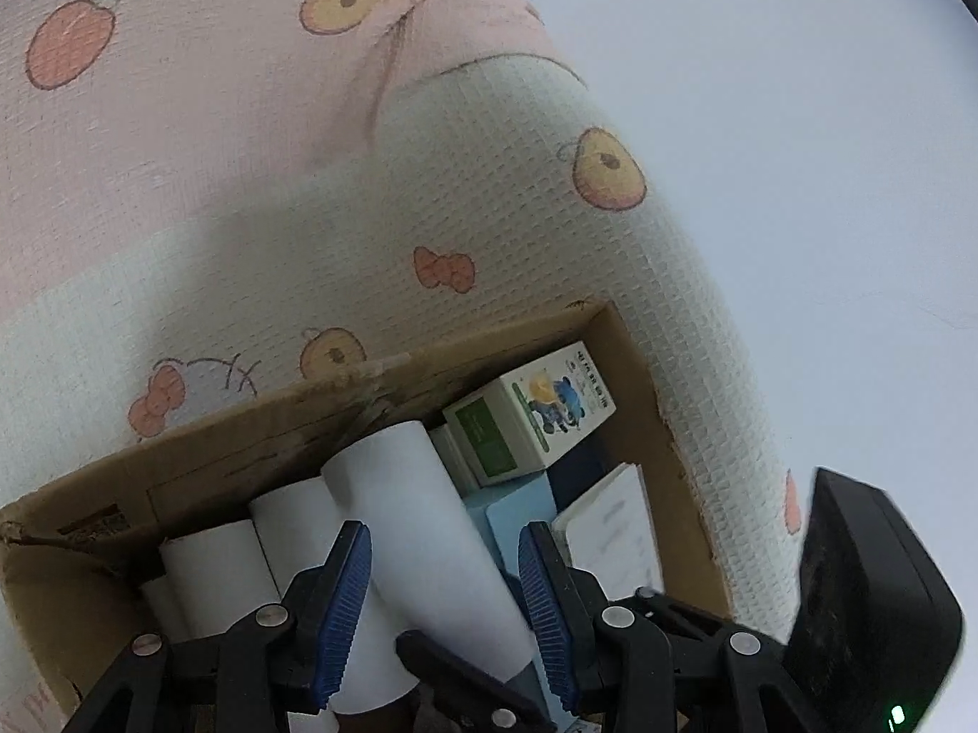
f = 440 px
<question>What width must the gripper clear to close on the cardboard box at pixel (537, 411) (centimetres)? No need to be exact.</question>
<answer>4 centimetres</answer>
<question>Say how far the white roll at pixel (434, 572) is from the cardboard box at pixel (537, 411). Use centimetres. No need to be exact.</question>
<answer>9 centimetres</answer>
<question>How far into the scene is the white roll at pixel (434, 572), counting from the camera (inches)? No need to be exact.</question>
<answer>6 inches</answer>
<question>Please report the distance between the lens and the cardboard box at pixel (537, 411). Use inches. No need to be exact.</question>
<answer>8 inches</answer>
